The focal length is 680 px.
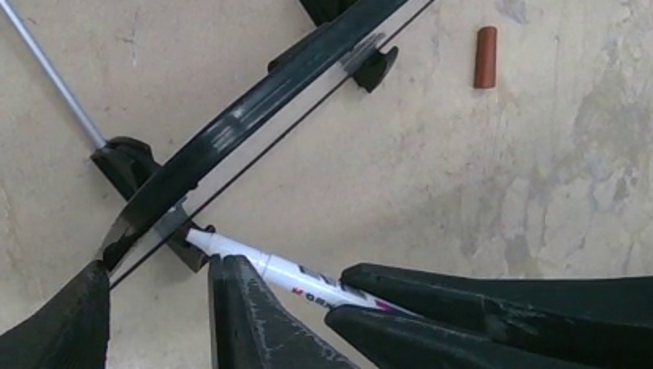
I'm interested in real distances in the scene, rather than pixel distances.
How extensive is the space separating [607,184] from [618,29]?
0.404ft

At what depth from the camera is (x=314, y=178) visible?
381 mm

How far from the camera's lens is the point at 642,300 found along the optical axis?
0.701 ft

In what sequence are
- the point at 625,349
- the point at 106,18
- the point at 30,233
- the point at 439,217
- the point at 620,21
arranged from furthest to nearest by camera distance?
1. the point at 620,21
2. the point at 439,217
3. the point at 106,18
4. the point at 30,233
5. the point at 625,349

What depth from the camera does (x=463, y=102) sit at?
457 millimetres

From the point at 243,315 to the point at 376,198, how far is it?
30.5 centimetres

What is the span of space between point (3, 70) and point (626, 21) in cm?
48.1

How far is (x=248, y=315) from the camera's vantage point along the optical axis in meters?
0.105

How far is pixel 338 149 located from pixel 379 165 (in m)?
0.031

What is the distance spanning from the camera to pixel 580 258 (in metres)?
0.522

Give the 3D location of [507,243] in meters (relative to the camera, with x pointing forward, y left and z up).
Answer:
(0.476, -0.116, -0.038)

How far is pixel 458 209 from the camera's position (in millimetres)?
450

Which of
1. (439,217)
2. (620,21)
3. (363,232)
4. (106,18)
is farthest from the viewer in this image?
(620,21)

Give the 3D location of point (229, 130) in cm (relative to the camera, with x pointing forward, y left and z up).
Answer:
(10.6, 1.6, 0.8)

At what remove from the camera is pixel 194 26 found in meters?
0.336

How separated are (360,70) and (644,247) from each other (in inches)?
12.05

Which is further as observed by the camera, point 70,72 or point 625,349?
point 70,72

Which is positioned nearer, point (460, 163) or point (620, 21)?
point (460, 163)

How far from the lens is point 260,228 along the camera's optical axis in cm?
35.8

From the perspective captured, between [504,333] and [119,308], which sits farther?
[119,308]

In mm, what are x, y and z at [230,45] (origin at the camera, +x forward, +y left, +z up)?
(349, 51, 73)

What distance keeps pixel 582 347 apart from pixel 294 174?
18.3 cm

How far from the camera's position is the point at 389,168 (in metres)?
0.415
